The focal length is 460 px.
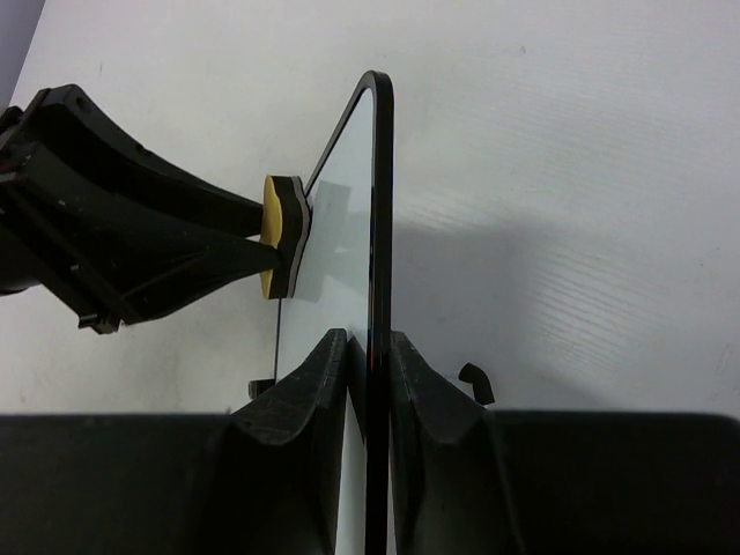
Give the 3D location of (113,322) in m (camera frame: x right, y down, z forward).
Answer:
(-0.128, 0.023, 0.228)

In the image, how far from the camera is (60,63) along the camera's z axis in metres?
0.571

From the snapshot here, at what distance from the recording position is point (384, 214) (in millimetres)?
127

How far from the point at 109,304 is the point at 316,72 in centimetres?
24.3

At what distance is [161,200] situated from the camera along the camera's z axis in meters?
0.238

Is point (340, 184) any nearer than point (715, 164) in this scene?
Yes

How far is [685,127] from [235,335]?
1.082 ft

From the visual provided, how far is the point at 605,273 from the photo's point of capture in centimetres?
24.6

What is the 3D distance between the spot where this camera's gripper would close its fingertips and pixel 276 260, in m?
0.108

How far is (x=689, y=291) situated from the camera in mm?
227

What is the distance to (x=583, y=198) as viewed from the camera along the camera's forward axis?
256 mm

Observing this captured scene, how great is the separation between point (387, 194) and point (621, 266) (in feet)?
0.571

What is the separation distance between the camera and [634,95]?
0.822 ft

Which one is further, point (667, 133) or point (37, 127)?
point (667, 133)

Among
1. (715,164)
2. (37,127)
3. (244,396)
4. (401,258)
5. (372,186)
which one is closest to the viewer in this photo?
(372,186)

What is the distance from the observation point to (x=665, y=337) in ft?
0.752

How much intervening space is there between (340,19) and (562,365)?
30.5cm

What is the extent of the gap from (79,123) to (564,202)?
0.829 feet

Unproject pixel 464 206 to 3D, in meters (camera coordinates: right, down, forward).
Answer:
(0.061, -0.044, 0.289)

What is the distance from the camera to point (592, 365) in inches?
9.57

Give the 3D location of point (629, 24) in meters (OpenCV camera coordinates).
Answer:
(0.149, -0.143, 0.256)

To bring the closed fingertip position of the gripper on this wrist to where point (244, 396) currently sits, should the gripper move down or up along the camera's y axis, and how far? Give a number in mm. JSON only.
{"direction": "down", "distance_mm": 75}

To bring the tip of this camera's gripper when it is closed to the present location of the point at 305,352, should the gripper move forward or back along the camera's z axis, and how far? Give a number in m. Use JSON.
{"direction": "forward", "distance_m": 0.061}

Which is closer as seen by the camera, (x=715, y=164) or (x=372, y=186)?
(x=372, y=186)

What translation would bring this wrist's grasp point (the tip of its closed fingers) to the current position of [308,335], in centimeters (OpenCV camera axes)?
(-2.5, 0.9, 6.2)

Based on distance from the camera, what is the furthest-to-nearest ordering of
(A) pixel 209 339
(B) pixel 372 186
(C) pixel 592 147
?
(A) pixel 209 339 > (C) pixel 592 147 > (B) pixel 372 186

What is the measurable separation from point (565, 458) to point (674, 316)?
24.3cm
